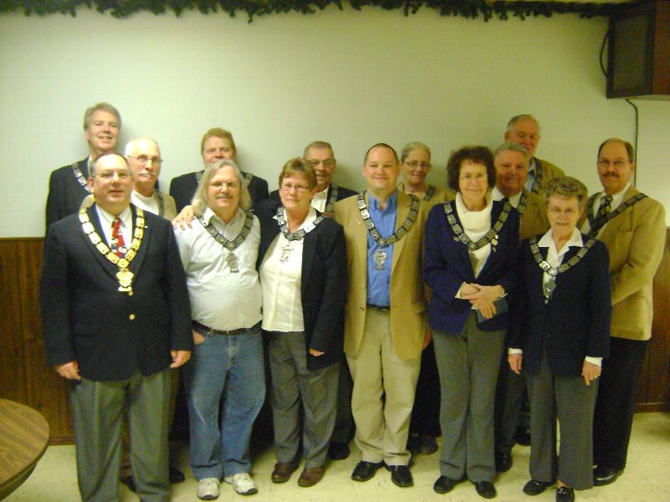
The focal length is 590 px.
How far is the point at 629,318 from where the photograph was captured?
2.94 m

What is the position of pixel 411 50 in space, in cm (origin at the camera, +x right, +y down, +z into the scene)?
(47, -124, 363)

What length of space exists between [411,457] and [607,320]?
134 centimetres

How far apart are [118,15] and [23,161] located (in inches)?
39.1

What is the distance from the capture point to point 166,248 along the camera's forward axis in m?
2.57

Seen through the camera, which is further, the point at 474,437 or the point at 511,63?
the point at 511,63

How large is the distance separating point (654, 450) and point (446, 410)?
1423 millimetres

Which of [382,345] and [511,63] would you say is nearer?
[382,345]

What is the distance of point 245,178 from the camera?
3.36m

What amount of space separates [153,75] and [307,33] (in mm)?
935

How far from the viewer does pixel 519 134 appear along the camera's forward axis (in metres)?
3.45

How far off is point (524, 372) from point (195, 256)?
5.46ft

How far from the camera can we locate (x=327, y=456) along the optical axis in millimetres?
3295

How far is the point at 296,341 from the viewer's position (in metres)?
2.87

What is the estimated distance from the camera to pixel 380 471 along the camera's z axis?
3.12 m

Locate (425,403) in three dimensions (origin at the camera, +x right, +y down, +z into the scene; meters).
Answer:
(0.53, 0.90, 3.45)

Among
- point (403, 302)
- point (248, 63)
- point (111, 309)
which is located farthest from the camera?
point (248, 63)

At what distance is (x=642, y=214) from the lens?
2.90 meters

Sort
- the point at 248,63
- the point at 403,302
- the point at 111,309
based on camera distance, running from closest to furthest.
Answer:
1. the point at 111,309
2. the point at 403,302
3. the point at 248,63

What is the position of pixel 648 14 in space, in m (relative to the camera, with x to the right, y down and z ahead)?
(1.86, -1.41, 3.50)

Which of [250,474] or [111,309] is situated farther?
[250,474]

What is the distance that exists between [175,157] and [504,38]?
7.15 feet

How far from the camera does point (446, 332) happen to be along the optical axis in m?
2.79
